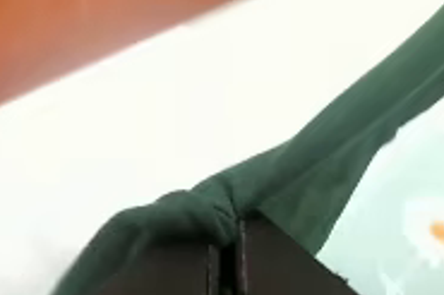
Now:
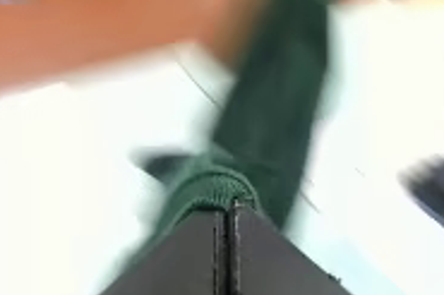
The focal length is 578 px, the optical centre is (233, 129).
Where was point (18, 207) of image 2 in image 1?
[135, 155]
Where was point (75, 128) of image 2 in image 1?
[176, 74]
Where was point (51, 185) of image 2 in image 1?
[162, 131]
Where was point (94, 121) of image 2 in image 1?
[193, 64]
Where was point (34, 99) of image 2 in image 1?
[134, 52]
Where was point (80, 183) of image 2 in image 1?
[188, 126]
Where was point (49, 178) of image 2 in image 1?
[159, 125]
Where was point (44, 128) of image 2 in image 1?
[147, 78]
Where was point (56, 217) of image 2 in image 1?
[170, 160]
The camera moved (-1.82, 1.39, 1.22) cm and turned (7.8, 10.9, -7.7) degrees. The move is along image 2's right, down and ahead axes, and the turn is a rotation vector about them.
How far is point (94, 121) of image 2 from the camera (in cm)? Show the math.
Match in image 1: (193, 64)
Lens distortion: small
With the camera's turn undone = (193, 64) rotated by (-7.8, -10.9, 7.7) degrees = (85, 130)
Shift in x = 85 - 94 = -9 px, too small to triangulate
Estimated depth: about 91.5 cm
